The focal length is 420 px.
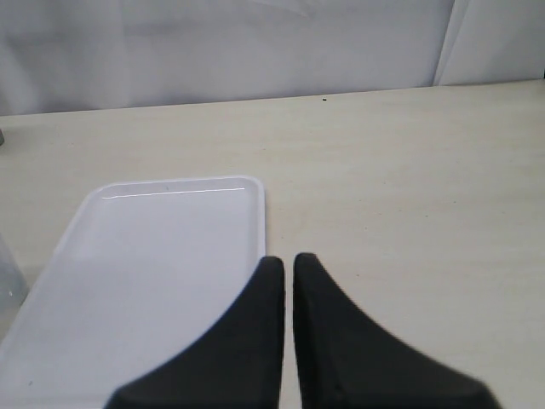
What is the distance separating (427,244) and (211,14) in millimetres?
441

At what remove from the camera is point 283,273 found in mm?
105

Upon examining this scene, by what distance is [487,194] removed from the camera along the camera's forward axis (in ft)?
1.45

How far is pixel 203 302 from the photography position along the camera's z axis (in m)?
0.35

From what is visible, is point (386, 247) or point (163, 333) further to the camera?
point (386, 247)

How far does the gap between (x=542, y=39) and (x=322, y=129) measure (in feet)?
1.17

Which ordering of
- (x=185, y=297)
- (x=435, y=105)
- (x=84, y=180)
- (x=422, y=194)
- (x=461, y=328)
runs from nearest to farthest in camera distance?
(x=461, y=328) < (x=185, y=297) < (x=422, y=194) < (x=84, y=180) < (x=435, y=105)

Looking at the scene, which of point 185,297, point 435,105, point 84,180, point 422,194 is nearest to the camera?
point 185,297

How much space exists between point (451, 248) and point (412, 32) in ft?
1.24

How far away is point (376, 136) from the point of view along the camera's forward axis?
0.56m

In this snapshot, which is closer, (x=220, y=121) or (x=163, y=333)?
(x=163, y=333)

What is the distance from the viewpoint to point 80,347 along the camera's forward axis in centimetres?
31.8

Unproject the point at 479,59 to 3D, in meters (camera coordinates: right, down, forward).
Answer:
(0.315, -0.196, 0.643)

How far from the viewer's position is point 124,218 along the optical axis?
44.5cm

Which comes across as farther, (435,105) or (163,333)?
(435,105)

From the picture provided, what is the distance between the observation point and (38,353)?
1.037 ft

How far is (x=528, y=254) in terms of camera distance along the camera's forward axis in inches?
14.53

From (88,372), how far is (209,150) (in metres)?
0.32

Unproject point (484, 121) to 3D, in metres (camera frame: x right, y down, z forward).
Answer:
(0.290, -0.091, 0.577)

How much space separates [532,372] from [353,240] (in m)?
0.17

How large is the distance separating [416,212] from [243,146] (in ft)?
0.80

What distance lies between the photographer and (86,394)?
0.942 feet

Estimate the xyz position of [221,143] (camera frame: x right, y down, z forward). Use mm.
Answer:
(-68, -61, 574)
